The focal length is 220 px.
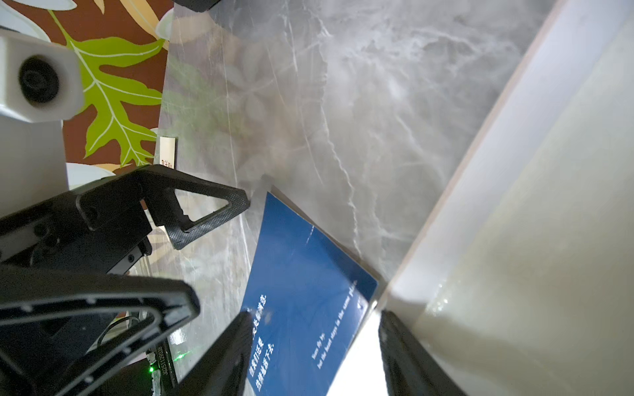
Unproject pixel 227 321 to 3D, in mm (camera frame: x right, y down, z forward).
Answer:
(-83, 109, 209)

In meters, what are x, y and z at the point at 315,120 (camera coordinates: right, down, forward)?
(0.000, -0.042, 0.131)

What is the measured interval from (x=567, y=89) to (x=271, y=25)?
0.17 meters

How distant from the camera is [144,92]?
0.41 metres

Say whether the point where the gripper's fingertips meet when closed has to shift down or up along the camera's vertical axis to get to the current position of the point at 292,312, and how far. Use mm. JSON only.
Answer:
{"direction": "down", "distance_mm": 19}

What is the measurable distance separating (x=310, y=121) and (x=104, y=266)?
0.16 m

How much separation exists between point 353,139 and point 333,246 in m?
0.05

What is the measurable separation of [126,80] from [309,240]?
0.47 m

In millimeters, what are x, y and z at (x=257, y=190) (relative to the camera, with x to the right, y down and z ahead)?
(-46, -4, 174)

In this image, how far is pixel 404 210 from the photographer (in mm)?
95

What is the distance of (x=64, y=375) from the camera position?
0.09 meters

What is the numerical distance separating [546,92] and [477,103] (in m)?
0.02

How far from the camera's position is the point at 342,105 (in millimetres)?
117

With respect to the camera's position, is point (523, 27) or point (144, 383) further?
point (144, 383)

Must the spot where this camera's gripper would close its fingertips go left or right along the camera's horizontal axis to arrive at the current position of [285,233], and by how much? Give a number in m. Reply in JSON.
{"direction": "left", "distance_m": 0.021}

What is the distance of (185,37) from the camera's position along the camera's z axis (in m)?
0.29

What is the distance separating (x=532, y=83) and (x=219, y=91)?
0.23 metres

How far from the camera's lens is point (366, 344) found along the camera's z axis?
10.7 cm

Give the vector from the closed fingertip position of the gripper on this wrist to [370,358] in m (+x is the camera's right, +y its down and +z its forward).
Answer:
(0.026, 0.021, 0.010)

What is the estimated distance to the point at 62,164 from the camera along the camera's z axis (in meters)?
0.13

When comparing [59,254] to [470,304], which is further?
[59,254]

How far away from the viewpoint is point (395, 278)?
0.10m

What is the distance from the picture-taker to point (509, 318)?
2.81 inches

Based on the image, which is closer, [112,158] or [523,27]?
[523,27]

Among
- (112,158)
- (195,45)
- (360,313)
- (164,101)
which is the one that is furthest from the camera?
(112,158)

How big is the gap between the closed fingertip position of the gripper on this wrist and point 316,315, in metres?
0.04

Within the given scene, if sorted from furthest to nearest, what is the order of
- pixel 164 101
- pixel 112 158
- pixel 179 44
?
pixel 112 158 > pixel 164 101 > pixel 179 44
